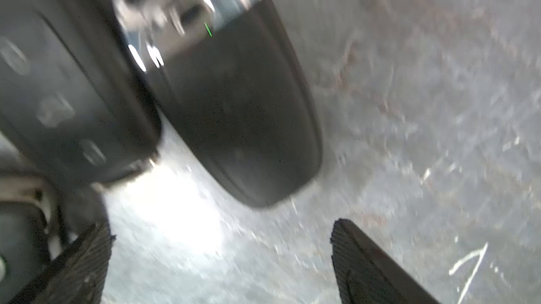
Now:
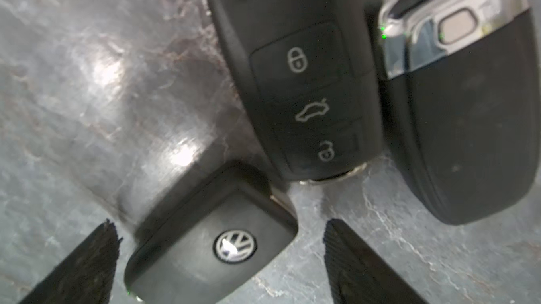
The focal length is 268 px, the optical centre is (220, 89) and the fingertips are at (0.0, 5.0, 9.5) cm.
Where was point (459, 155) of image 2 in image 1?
[238, 142]
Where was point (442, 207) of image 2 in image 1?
[246, 193]
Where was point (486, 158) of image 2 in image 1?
[267, 142]
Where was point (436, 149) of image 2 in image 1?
[213, 139]
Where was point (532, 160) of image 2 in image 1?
[312, 138]
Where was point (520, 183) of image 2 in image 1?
[310, 161]
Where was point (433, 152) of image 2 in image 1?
[211, 142]
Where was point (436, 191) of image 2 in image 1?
[231, 179]
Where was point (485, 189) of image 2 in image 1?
[278, 171]
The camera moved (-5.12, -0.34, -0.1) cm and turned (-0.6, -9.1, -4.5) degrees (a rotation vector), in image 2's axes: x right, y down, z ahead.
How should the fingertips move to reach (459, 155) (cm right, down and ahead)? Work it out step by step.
Same point in image 1: (238, 142)
Lens distortion: small
Corrected for the turn = (238, 142) rotated by (0.6, 9.1, 4.5) degrees = (277, 143)
Parallax in x = 277 - 459 = -182 px
Pixels from centre = 277 - 220 = 57 px
Depth = (focal length * move right - pixels from centre * move ahead) / parallax = (268 * (-5.12) - 57 * (-0.1)) / (-182) = (-1372.16 - (-5.7)) / (-182) = -1366.46 / (-182) = 7.5 cm
Right of the camera = (x - centre x) * depth / focal length = (459 - 220) * 7.5 / 268 = 6.7 cm
Down from the camera = (y - centre y) * depth / focal length = (155 - 89) * 7.5 / 268 = 1.8 cm
Offset = (right, down, depth) - fingertips = (6.7, 1.8, 7.5) - (0.0, 5.0, 9.5) = (6.7, -3.2, -2.0) cm
Would the fingertips close on that exact spot? no
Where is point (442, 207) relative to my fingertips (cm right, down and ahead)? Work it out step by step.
Same point in image 1: (246, 193)
Lens distortion: small
Corrected for the turn = (246, 193) rotated by (0.6, 9.1, 4.5) degrees = (281, 196)
Parallax in x = 281 - 442 = -161 px
Pixels from centre = 281 - 220 = 61 px
Depth = (focal length * move right - pixels from centre * move ahead) / parallax = (268 * (-5.12) - 61 * (-0.1)) / (-161) = (-1372.16 - (-6.1)) / (-161) = -1366.06 / (-161) = 8.5 cm
Right of the camera: about 7.0 cm
Down from the camera: about 3.5 cm
Offset = (right, down, depth) - fingertips = (7.0, 3.5, 8.5) - (0.0, 5.0, 9.5) = (7.0, -1.5, -1.0) cm
Would the fingertips close on that exact spot? no
